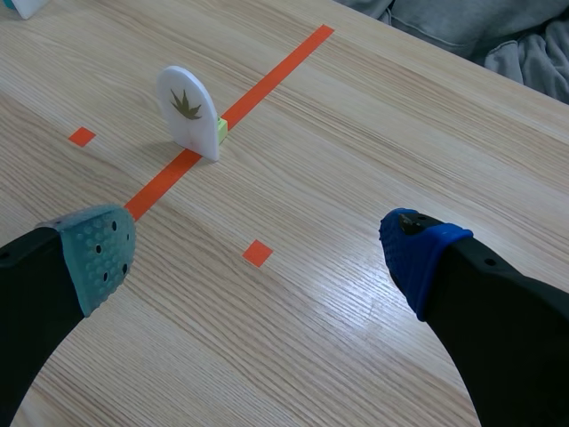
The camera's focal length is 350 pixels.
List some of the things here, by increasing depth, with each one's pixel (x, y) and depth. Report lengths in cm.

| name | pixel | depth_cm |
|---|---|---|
| white rounded plastic plaque | [188, 110] | 31.0 |
| orange tape square | [257, 253] | 31.0 |
| orange tape strip | [156, 189] | 33.0 |
| orange tape square | [83, 136] | 35.2 |
| light green block | [222, 124] | 35.2 |
| gray fabric | [526, 42] | 60.6 |

